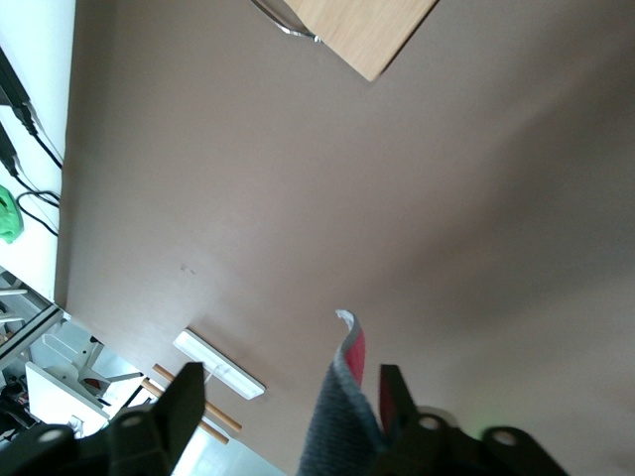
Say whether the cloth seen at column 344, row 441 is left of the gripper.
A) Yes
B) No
B
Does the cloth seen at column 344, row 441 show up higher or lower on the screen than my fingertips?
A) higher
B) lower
B
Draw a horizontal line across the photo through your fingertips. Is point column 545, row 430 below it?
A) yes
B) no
A
